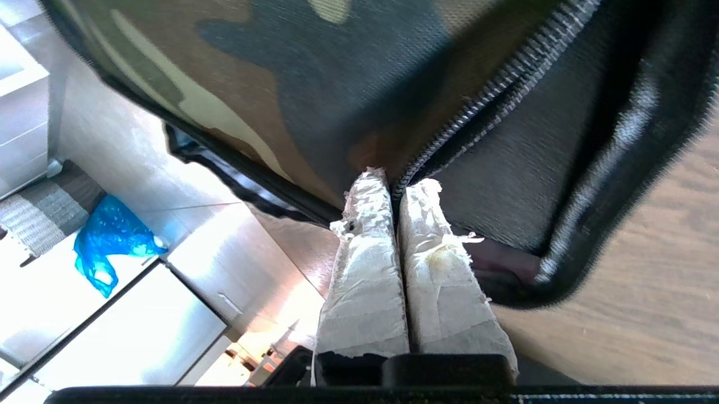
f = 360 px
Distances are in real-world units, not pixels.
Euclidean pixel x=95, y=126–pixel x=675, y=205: 1309 mm
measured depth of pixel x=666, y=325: 335 mm
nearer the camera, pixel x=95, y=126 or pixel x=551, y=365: pixel x=551, y=365
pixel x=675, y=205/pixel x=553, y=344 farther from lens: pixel x=553, y=344
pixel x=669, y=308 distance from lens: 321 mm
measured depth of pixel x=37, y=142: 1084 mm
